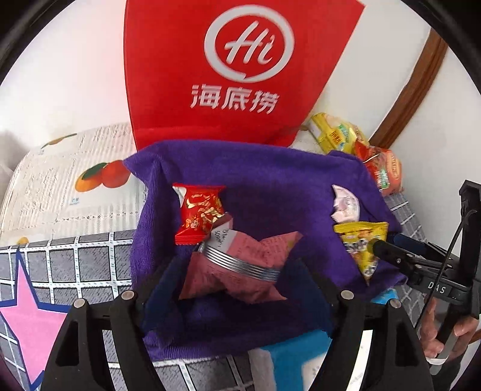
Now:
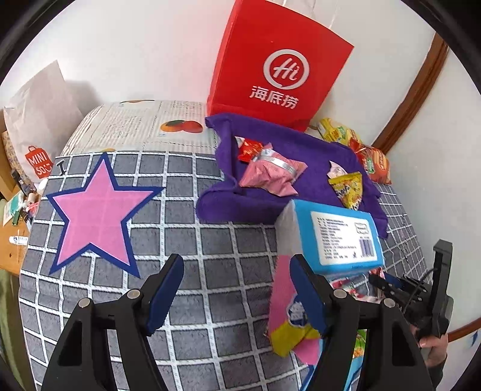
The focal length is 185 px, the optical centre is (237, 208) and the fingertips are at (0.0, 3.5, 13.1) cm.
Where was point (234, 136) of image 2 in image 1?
[170, 188]
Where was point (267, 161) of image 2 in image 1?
[221, 266]
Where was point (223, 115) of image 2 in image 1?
[151, 150]
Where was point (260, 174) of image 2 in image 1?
[212, 286]
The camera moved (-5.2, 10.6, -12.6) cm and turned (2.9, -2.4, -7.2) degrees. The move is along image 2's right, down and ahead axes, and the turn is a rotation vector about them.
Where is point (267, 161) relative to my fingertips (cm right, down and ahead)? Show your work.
In image 1: (221, 266)
Lens distortion: small
With the camera's turn undone = (221, 266) rotated by (-2.9, 2.4, 7.2) degrees = (221, 274)
Parallax in y = 274 − 161 = 113 px
Pixels from centre = 274 − 208 = 66 px
Depth = (focal length × move down − pixels from centre × move ahead) ÷ parallax = (185 × 10.6 − 66 × (-12.6)) ÷ 113 = (1961 − (-831.6)) ÷ 113 = 2792.6 ÷ 113 = 24.7 cm
Right of the camera ≈ 4.2 cm
Down from the camera ≈ -6.5 cm
Offset = (right, down, depth) − fingertips = (4.2, -6.5, 24.7) − (0.0, 3.5, 13.1) = (4.2, -10.0, 11.6) cm
Between the fingers? no
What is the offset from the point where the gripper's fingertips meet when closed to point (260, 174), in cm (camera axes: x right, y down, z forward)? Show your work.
In image 1: (212, 286)
Lens distortion: small
With the camera's turn undone = (212, 286) rotated by (-2.9, 2.4, 7.2) degrees = (209, 293)
Parallax in y = 293 − 174 = 119 px
Pixels from centre = 293 − 208 = 85 px
Depth = (focal length × move down − pixels from centre × move ahead) ÷ parallax = (185 × 10.6 − 85 × (-12.6)) ÷ 119 = (1961 − (-1071)) ÷ 119 = 3032 ÷ 119 = 25.5 cm
Right of the camera ≈ 3.3 cm
Down from the camera ≈ -4.8 cm
Offset = (right, down, depth) − fingertips = (3.3, -4.8, 25.5) − (0.0, 3.5, 13.1) = (3.3, -8.3, 12.4) cm
Between the fingers? no
